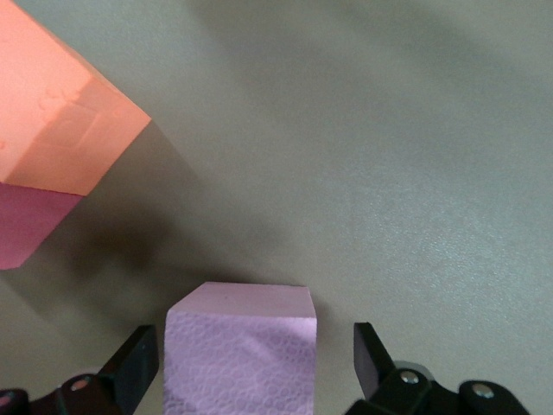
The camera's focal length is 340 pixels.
Compared with the jaws, the orange block at (67, 123) is off to the left.
Seen from the wrist camera, the purple block at (240, 339) is offset from the fingertips by 0.4 cm to the left.
From where the picture was taken, the orange block at (67, 123) is about 15.1 cm away.
In the wrist camera image, the vertical offset of the orange block at (67, 123) from the gripper's pointing line is 10.0 cm up.
